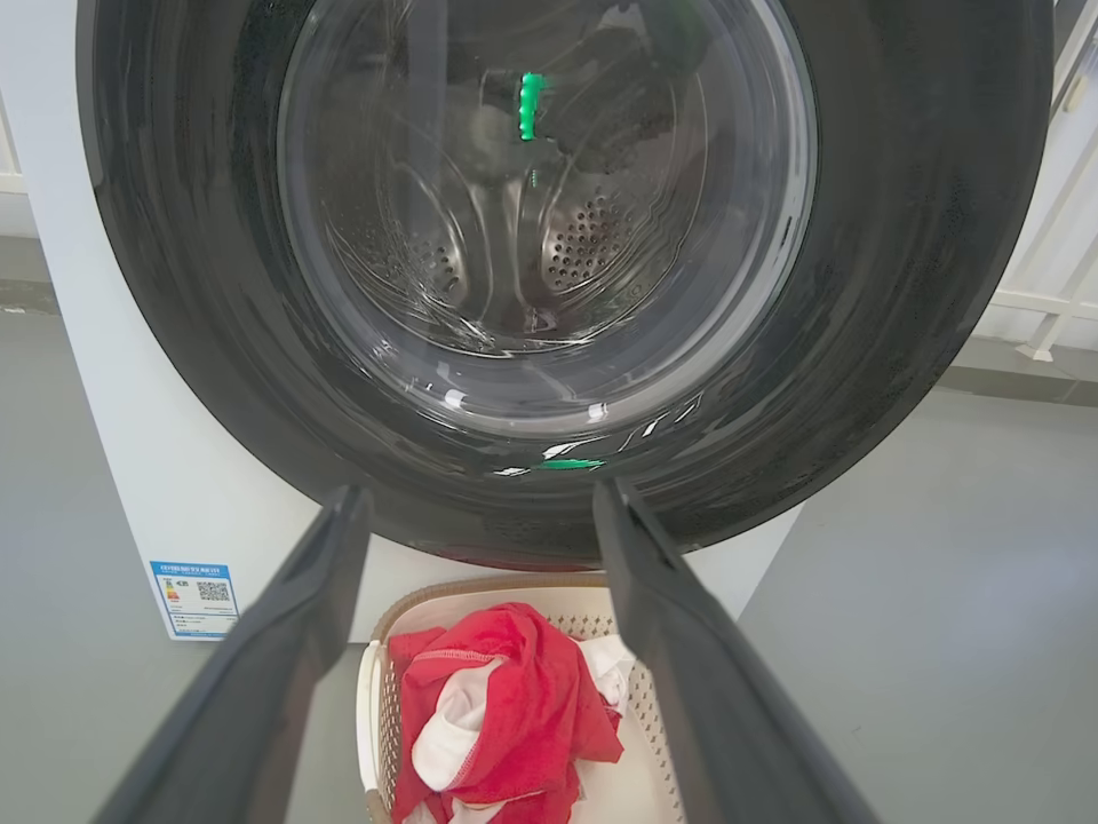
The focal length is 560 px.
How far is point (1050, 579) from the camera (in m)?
0.757
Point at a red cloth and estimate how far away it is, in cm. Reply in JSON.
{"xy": [549, 728], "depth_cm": 38.7}
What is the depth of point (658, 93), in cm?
32.3
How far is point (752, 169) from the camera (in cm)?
33.3
